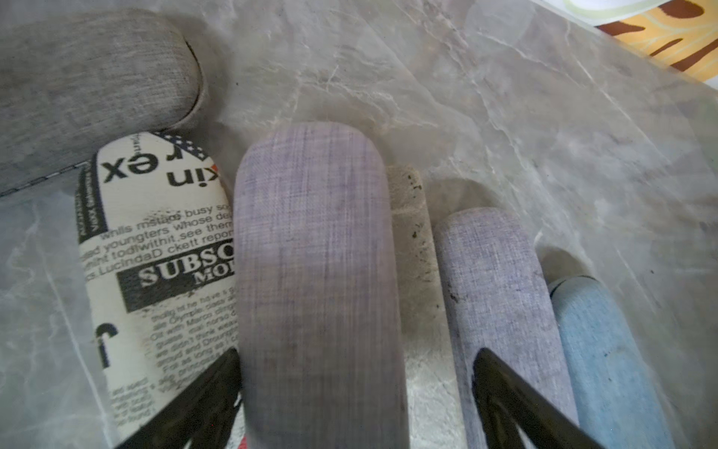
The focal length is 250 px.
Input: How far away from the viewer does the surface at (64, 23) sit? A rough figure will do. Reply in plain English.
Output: From where the picture was taken, the surface at (64, 23) is about 11 cm away.
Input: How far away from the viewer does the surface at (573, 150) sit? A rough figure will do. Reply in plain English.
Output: From where the picture was taken, the surface at (573, 150) is about 19 cm away.
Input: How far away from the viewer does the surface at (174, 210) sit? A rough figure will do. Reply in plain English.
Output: From where the picture was taken, the surface at (174, 210) is about 11 cm away.
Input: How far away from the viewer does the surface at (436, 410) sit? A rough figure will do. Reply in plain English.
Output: From where the picture was taken, the surface at (436, 410) is about 12 cm away.
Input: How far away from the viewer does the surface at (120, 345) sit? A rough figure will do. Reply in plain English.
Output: From where the picture was taken, the surface at (120, 345) is about 10 cm away.
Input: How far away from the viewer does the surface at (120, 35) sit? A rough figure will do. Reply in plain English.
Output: From where the picture was taken, the surface at (120, 35) is about 12 cm away.
